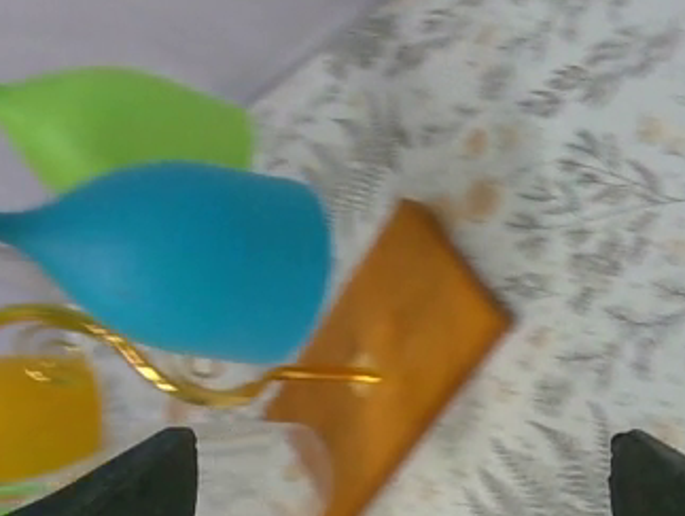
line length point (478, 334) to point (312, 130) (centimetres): 26.3
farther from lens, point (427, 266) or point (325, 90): point (325, 90)
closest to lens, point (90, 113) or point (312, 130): point (90, 113)
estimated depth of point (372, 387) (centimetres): 54.9
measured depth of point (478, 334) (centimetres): 48.5
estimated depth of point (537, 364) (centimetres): 47.3
